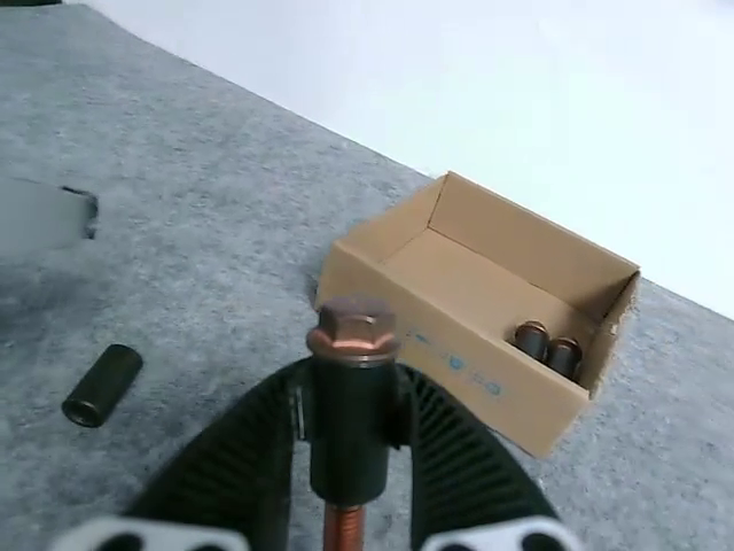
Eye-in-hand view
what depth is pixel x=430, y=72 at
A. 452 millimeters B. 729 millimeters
A
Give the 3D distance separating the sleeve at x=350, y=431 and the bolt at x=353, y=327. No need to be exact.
22 millimeters
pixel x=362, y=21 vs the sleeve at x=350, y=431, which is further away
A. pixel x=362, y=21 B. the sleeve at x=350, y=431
A
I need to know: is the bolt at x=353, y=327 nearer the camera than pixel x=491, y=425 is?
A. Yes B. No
A
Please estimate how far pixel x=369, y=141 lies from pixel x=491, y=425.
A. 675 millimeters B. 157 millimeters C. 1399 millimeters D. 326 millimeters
D
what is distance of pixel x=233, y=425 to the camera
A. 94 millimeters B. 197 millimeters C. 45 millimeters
A
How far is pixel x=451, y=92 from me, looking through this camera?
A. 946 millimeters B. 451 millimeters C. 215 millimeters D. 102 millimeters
B
